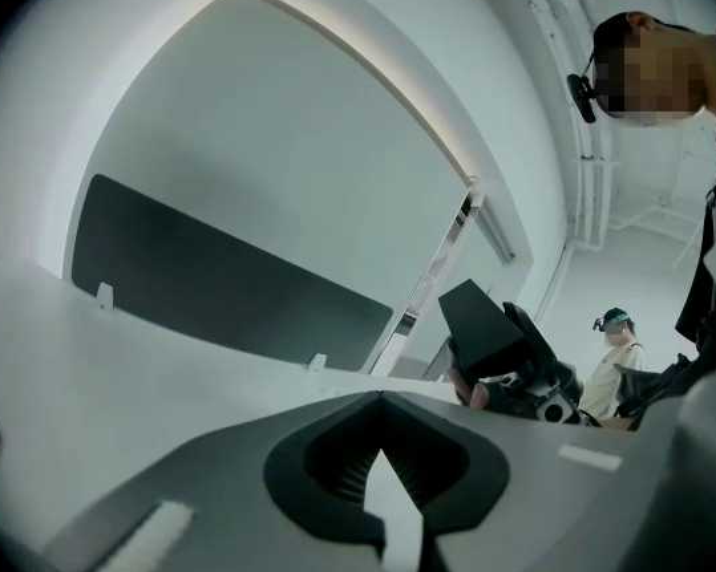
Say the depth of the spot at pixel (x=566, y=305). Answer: Roughly 171.1 centimetres from the viewpoint.
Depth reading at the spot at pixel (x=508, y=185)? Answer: Around 77.7 centimetres.
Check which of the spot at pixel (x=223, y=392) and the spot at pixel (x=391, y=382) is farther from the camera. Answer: The spot at pixel (x=391, y=382) lies farther out.
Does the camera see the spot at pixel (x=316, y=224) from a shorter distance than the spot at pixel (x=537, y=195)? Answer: Yes
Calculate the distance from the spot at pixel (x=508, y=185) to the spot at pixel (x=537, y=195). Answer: About 50.7 centimetres.
